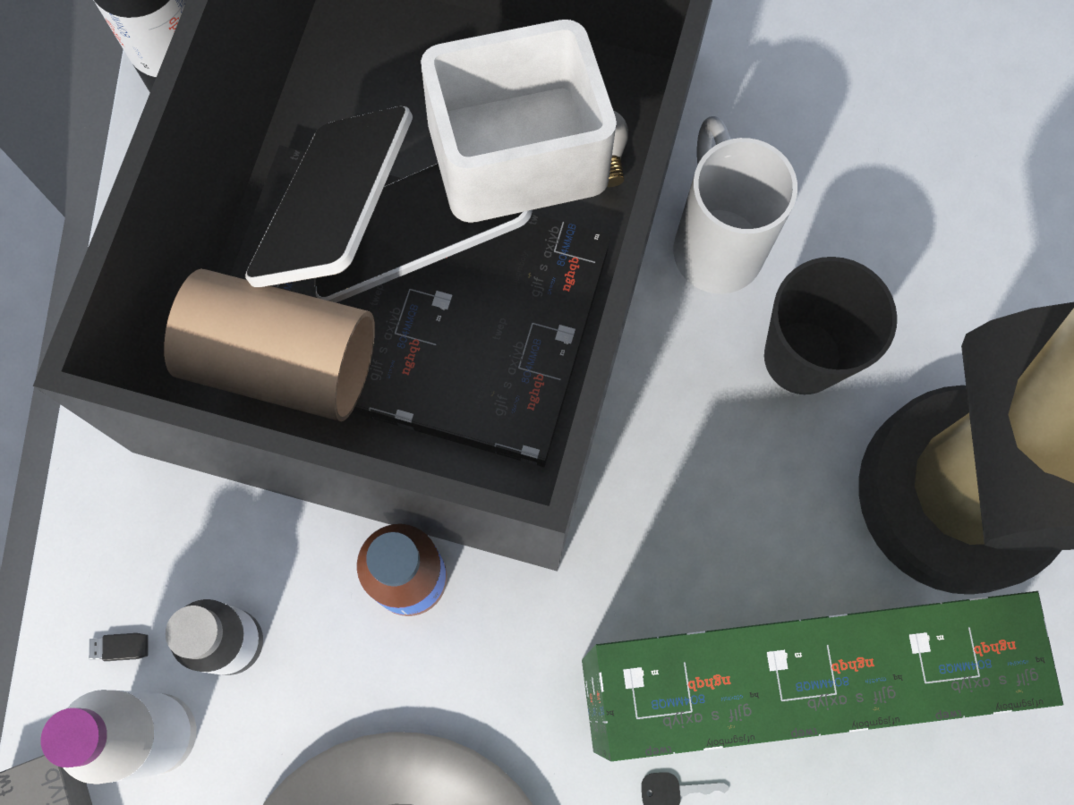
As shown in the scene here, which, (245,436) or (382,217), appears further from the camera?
(382,217)

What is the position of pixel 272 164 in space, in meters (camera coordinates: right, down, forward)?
(-0.186, -0.167, 0.845)

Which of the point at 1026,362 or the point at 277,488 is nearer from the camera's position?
the point at 1026,362

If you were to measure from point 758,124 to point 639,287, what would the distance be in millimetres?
156

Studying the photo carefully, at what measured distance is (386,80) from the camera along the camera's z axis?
2.916 feet

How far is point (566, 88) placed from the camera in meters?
0.781

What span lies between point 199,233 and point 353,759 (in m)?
0.357

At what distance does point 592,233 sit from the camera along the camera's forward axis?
2.735 ft

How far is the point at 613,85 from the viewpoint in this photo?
0.889 m

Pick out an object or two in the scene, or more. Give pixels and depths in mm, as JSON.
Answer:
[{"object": "box", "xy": [819, 676], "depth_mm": 615}, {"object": "mug", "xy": [269, 343], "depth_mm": 702}]

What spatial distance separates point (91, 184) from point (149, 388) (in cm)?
92.2

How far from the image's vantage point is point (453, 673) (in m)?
0.784

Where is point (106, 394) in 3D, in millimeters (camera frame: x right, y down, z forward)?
(-234, -5, 654)

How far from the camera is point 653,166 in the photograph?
2.265ft

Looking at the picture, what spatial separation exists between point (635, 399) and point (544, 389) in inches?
2.71

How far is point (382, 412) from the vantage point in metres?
0.801

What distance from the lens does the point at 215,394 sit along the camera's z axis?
82.7 cm

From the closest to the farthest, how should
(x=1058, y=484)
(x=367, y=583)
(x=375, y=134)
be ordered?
(x=1058, y=484), (x=367, y=583), (x=375, y=134)
